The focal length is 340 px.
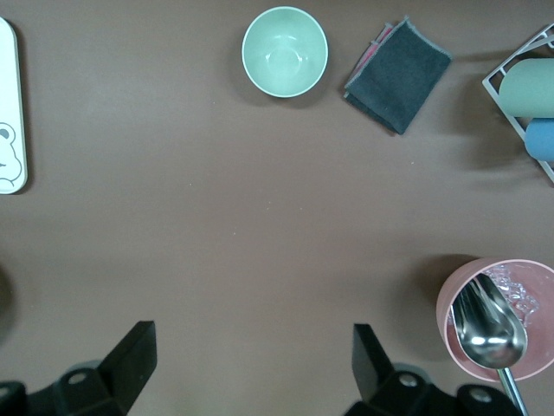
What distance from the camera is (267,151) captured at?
537 mm

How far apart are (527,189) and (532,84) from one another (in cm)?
19.4

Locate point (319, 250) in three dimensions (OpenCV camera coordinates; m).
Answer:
(0.068, 0.070, 0.565)

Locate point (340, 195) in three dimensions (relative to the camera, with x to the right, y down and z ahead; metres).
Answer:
(0.101, -0.023, 0.550)

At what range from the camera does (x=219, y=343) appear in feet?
1.939

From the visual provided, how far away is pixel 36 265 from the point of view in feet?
1.849

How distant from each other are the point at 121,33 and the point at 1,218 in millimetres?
361

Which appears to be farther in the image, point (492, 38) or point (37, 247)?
point (37, 247)

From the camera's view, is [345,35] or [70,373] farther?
[345,35]

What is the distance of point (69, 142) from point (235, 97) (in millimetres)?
275

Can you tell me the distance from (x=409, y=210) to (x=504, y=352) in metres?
0.255

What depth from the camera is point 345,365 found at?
1.972ft

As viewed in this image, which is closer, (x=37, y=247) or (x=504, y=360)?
(x=504, y=360)

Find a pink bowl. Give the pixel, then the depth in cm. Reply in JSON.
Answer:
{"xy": [446, 299], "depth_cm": 50.4}

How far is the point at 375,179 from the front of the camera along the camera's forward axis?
1.793ft

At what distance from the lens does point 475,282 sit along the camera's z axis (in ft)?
1.714

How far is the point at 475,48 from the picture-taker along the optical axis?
0.515 metres

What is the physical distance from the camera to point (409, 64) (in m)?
0.504
